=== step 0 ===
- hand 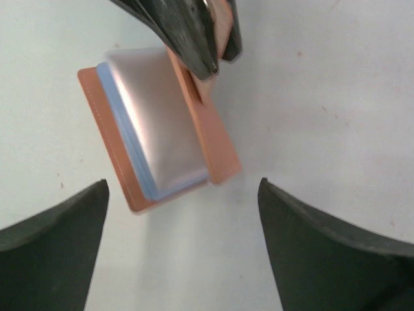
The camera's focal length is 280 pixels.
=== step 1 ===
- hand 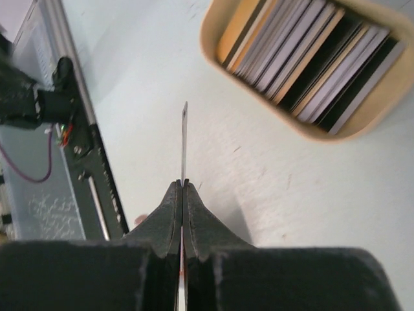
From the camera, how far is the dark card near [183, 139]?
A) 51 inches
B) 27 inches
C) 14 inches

C

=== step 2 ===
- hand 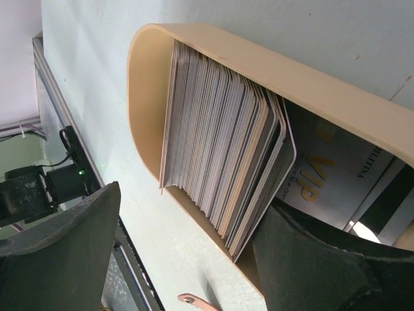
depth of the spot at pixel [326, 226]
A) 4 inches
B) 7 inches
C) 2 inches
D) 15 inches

A

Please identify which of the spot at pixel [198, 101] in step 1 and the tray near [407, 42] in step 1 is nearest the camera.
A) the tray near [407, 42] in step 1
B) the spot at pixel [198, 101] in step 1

A

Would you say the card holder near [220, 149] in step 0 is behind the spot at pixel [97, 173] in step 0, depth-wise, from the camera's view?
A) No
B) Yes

A

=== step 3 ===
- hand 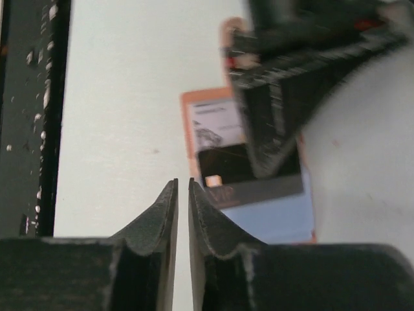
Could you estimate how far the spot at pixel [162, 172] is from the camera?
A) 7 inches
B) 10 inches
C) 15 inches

B

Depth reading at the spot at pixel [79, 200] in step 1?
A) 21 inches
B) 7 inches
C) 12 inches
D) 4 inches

A

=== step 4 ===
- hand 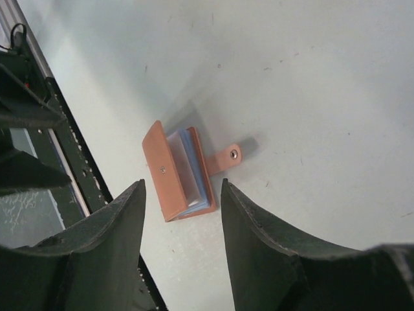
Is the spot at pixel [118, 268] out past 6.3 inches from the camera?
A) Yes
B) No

B

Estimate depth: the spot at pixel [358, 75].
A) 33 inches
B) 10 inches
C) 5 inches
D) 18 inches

B

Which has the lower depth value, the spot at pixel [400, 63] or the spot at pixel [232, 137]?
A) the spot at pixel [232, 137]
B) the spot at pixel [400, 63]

B

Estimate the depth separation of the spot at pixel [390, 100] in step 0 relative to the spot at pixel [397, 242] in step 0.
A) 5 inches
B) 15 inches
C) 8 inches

C

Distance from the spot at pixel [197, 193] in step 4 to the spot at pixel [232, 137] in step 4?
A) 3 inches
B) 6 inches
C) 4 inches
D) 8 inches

A

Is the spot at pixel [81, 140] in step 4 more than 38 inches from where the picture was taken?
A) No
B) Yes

A

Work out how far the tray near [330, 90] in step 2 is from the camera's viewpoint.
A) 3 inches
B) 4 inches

B

